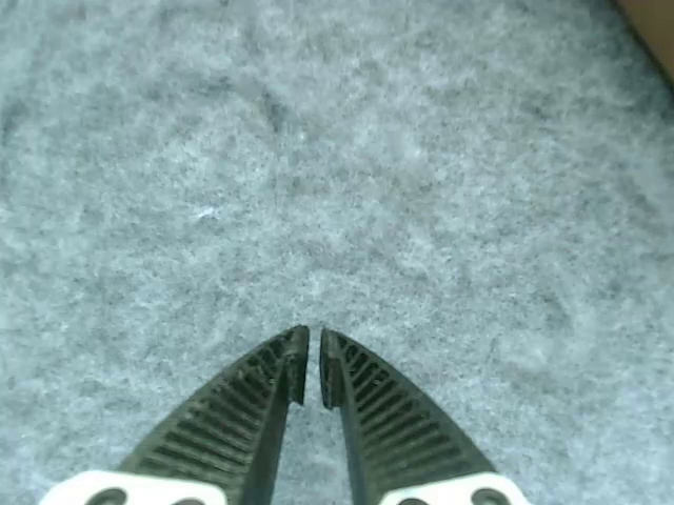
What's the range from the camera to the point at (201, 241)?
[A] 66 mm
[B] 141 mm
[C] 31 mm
[B] 141 mm
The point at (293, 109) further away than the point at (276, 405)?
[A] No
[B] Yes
[B] Yes
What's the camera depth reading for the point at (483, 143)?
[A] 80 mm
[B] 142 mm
[B] 142 mm
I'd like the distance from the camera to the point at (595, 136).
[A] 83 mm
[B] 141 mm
[B] 141 mm
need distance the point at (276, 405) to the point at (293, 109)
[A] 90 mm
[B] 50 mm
[A] 90 mm
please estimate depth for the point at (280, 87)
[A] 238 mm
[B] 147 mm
[B] 147 mm
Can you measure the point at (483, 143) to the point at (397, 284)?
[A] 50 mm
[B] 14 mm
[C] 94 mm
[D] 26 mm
[A] 50 mm
